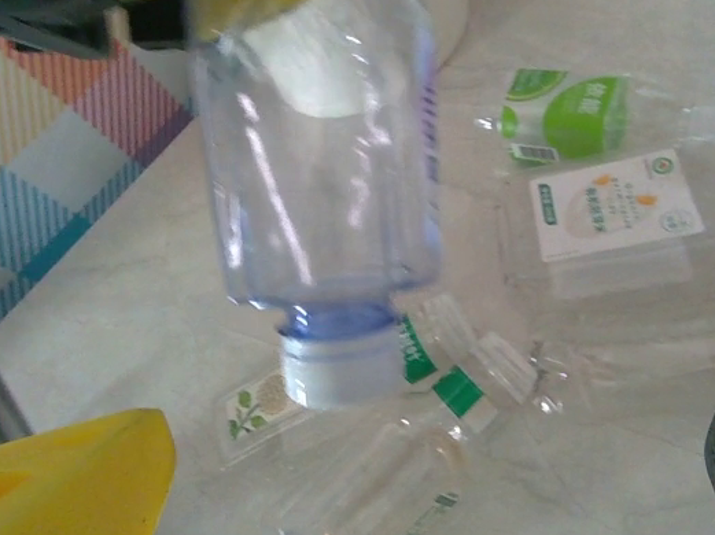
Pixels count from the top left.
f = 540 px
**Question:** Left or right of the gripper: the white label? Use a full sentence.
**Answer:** With the gripper as reference, the white label sits to the right.

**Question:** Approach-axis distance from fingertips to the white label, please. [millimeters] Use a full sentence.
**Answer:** The approach depth from the fingertips to the white label is about 211 mm.

